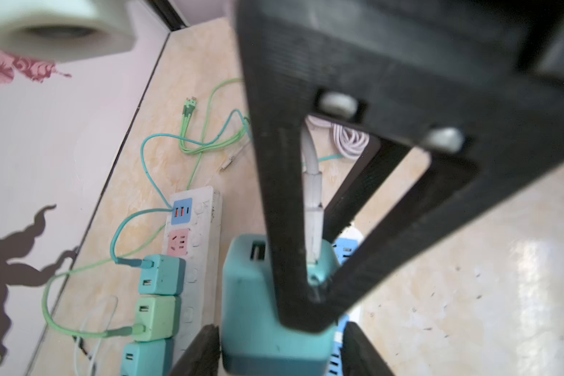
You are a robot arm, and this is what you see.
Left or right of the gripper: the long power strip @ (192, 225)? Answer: left
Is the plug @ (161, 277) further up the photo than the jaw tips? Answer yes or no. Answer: yes
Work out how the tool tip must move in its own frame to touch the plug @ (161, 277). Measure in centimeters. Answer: left: 12.9 centimetres, down: 10.9 centimetres and forward: 14.9 centimetres
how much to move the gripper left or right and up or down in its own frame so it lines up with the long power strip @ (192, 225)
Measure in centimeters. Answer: left: 11.3 centimetres and down: 8.9 centimetres
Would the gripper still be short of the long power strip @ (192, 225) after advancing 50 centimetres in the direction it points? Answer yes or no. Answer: no
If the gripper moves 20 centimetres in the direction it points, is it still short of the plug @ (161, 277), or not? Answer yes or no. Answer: no
